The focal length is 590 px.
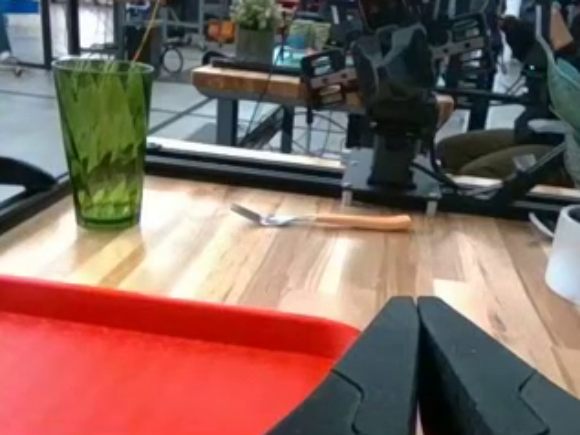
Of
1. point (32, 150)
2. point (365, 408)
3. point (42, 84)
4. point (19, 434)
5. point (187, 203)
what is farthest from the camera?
point (42, 84)

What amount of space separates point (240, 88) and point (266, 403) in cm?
151.7

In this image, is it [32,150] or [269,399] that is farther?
[32,150]

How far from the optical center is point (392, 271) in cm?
58.5

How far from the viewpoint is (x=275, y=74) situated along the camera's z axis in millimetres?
1880

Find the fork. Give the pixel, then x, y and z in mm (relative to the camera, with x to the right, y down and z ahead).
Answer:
[324,218], at (42, 1, 689)

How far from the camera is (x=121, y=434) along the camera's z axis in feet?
1.14

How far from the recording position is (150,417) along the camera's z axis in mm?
364

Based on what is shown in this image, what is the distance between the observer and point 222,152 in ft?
2.89

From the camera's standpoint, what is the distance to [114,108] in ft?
1.94

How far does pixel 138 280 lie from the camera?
53.1cm

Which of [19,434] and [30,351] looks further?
[30,351]

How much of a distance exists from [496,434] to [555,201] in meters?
0.77

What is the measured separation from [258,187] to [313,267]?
239 millimetres

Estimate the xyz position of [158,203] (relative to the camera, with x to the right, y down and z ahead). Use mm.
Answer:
(-150, -16, 713)

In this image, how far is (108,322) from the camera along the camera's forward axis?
45.3 cm

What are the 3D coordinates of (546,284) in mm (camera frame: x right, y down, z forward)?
(263, 69, 579)

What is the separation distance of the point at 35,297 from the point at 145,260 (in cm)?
12.5
